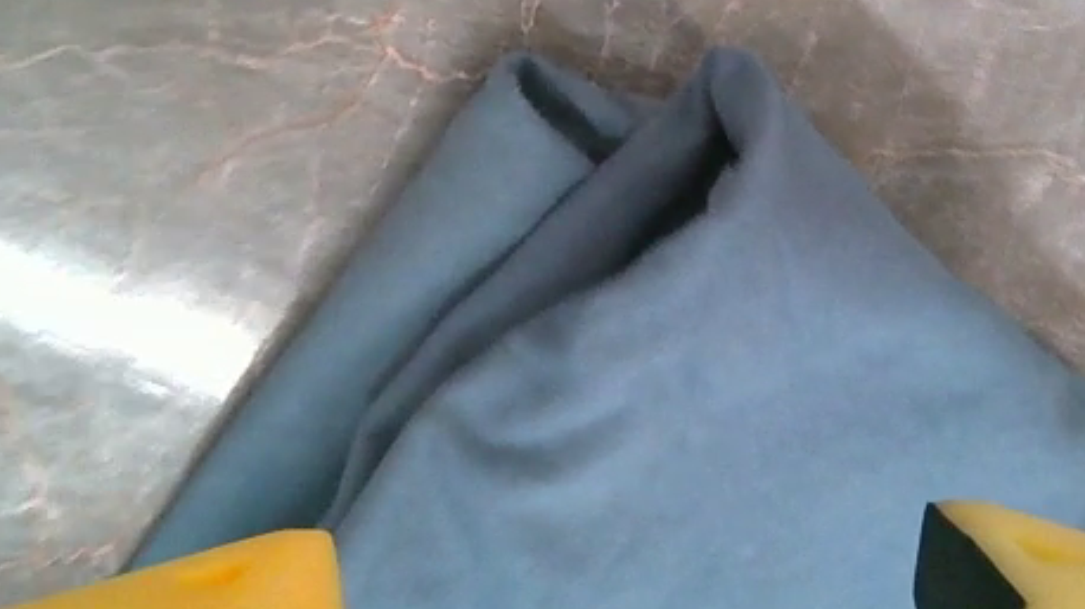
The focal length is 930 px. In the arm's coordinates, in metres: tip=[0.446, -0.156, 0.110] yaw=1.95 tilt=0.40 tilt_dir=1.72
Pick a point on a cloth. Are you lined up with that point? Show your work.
Cloth: pixel (621, 418)
Going straight down, the gripper lands at: (438, 172)
Error right in the image ≈ 0.022 m
Error up in the image ≈ -0.040 m
Image right, in the arm's axes = (cos(yaw), sin(yaw)) = (cos(1.95), sin(1.95)) = (-0.370, 0.929)
Image up, in the arm's axes = (-sin(yaw), cos(yaw)) = (-0.929, -0.370)
Move = error right × image right + error up × image up = 0.022 × (-0.370, 0.929) + (-0.040) × (-0.929, -0.370) = (0.029, 0.035) m
Goal = tip + move = (0.446, -0.156) + (0.029, 0.035) = (0.475, -0.121) m
Length of the move = √(0.029² + 0.035²) = 0.045 m
Lined up (within 0.02 m)? 0.045 ≥ 0.02, so no
